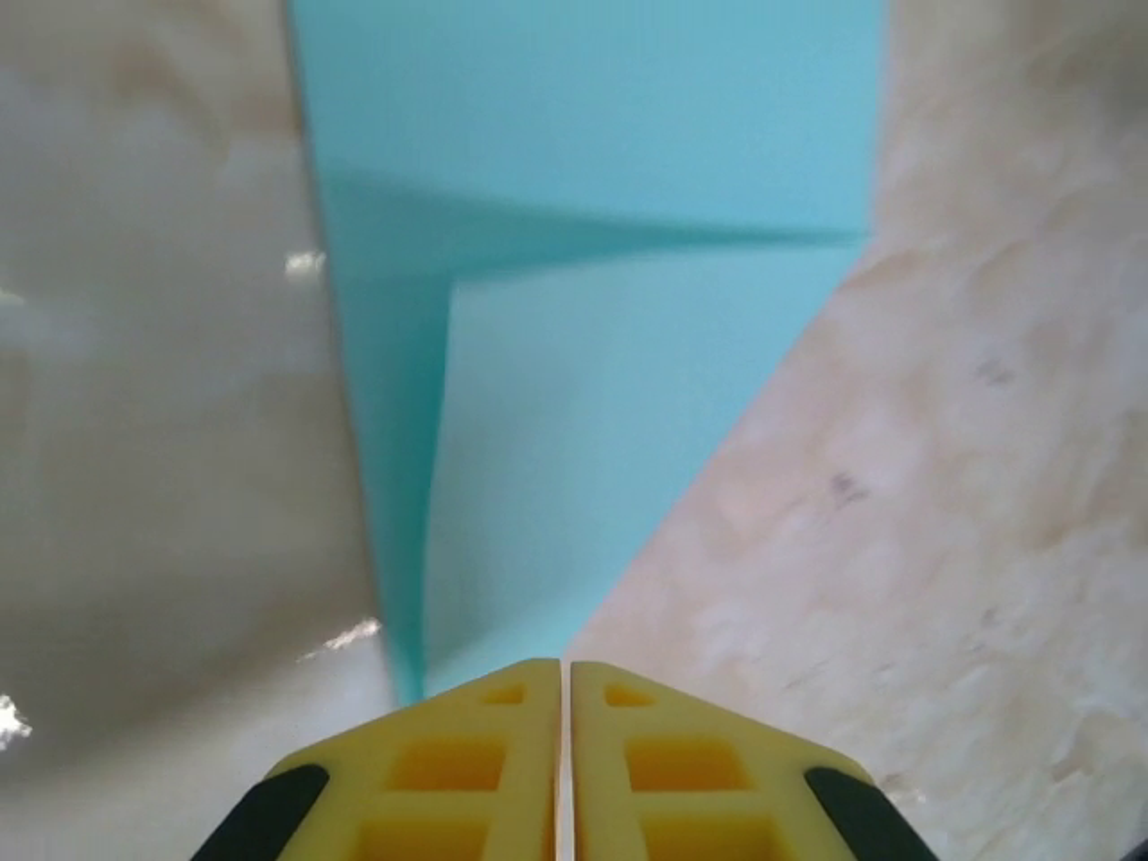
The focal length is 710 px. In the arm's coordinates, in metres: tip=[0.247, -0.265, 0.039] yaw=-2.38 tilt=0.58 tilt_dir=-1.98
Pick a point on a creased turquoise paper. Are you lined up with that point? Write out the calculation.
Creased turquoise paper: pixel (596, 205)
Spot straight below the gripper: (485, 613)
Error right in the image: about 0.020 m
Error up in the image: about 0.065 m
Image right, in the arm's axes = (cos(yaw), sin(yaw)) = (cos(-2.38), sin(-2.38)) = (-0.724, -0.690)
Image up, in the arm's axes = (-sin(yaw), cos(yaw)) = (0.690, -0.724)
Move = error right * image right + error up * image up = 0.020 * (-0.724, -0.690) + 0.065 * (0.690, -0.724) = (0.030, -0.061) m
Goal = tip + move = (0.247, -0.265) + (0.030, -0.061) = (0.277, -0.326) m
Length of the move = sqrt(0.030^2 + (-0.061)^2) = 0.068 m
Lined up (within 0.02 m)? 0.068 >= 0.02, so no
